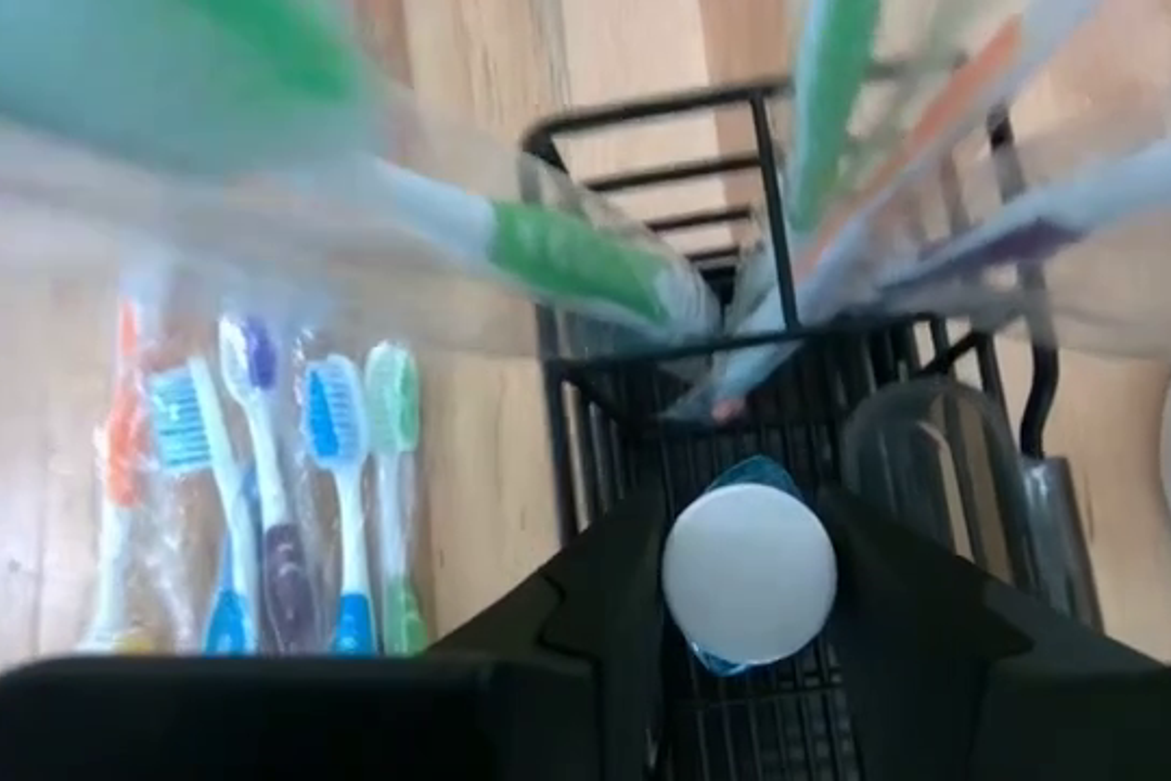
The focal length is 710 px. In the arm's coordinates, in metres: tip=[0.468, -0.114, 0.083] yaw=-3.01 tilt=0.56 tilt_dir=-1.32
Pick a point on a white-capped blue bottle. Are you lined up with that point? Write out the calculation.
White-capped blue bottle: at (751, 573)
Spot straight below the gripper: (743, 511)
Error right in the image ~ 0.000 m
Error up in the image ~ -0.008 m
Image right, in the arm's axes = (cos(yaw), sin(yaw)) = (cos(-3.01), sin(-3.01)) = (-0.991, -0.131)
Image up, in the arm's axes = (-sin(yaw), cos(yaw)) = (0.131, -0.991)
Move = error right * image right + error up * image up = 0.000 * (-0.991, -0.131) + (-0.008) * (0.131, -0.991) = (-0.001, 0.008) m
Goal = tip + move = (0.468, -0.114) + (-0.001, 0.008) = (0.467, -0.106) m
Distance to move = sqrt((-0.001)**2 + 0.008**2) = 0.008 m
Lined up (within 0.02 m)? 0.008 < 0.02, so yes
